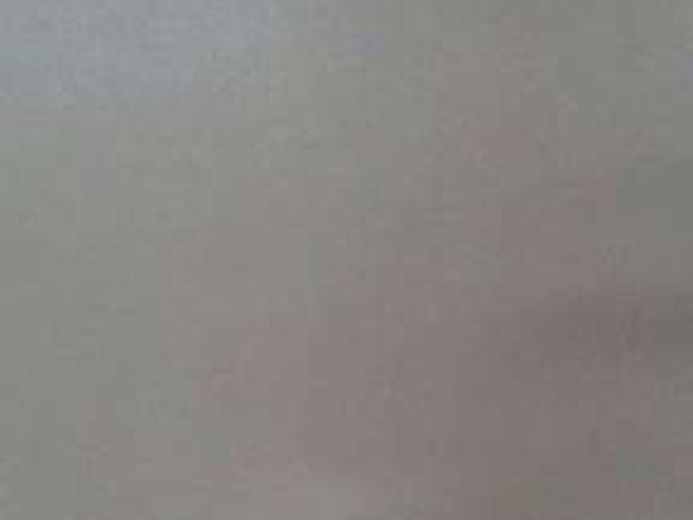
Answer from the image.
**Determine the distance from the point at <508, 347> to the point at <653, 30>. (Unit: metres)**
0.226 metres or so.

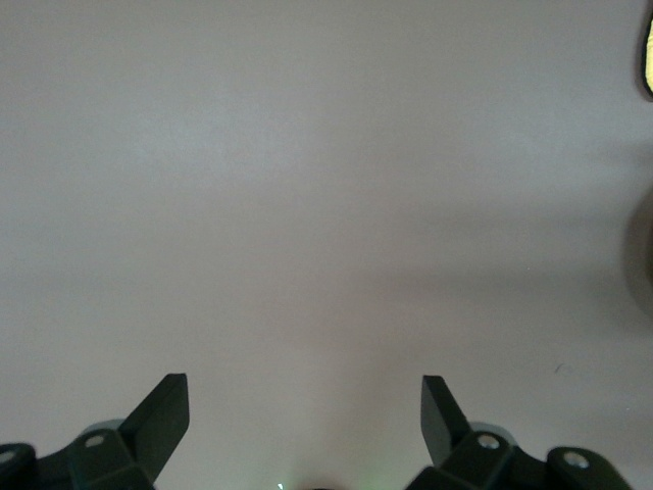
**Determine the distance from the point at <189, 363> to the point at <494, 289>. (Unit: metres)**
0.516 metres or so.

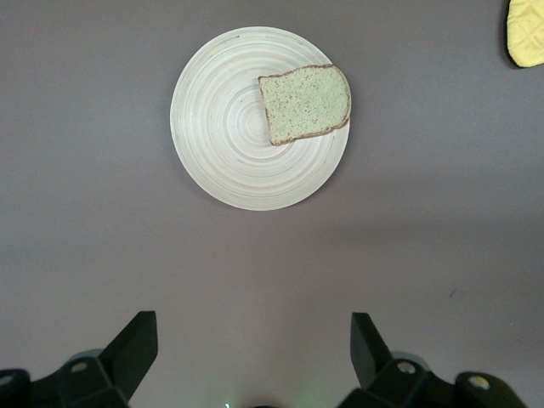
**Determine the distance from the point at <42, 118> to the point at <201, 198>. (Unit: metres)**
0.323 metres or so.

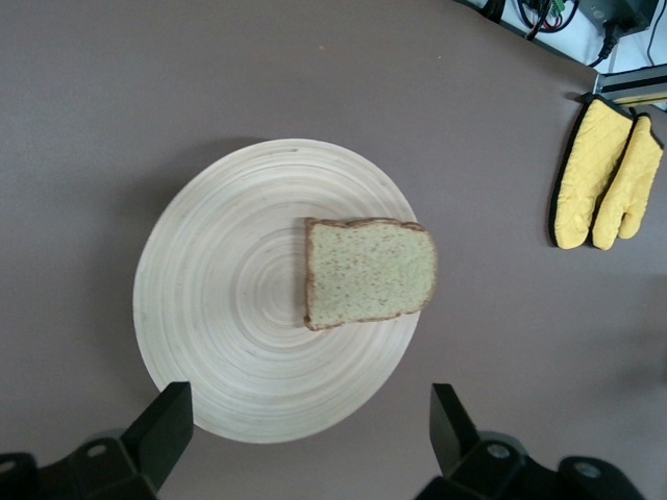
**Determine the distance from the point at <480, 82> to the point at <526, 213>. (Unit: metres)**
0.204 metres or so.

